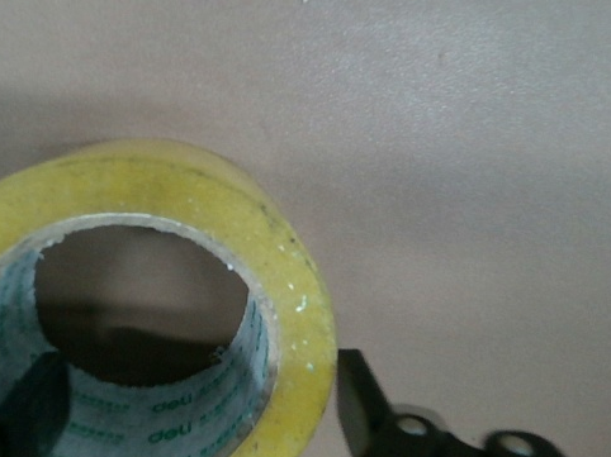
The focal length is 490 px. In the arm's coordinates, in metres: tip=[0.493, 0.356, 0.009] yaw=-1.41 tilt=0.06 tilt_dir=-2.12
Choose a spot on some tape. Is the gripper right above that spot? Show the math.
Tape: at (233, 423)
Spot straight below the gripper: (202, 350)
Error right in the image ≈ 0.009 m
Error up in the image ≈ -0.006 m
Image right, in the arm's axes = (cos(yaw), sin(yaw)) = (cos(-1.41), sin(-1.41)) = (0.160, -0.987)
Image up, in the arm's axes = (-sin(yaw), cos(yaw)) = (0.987, 0.160)
Move = error right × image right + error up × image up = 0.009 × (0.160, -0.987) + (-0.006) × (0.987, 0.160) = (-0.004, -0.010) m
Goal = tip + move = (0.493, 0.356) + (-0.004, -0.010) = (0.489, 0.346) m
Distance to move = √((-0.004)² + (-0.010)²) = 0.011 m
Lined up (within 0.02 m)? 0.011 < 0.02, so yes
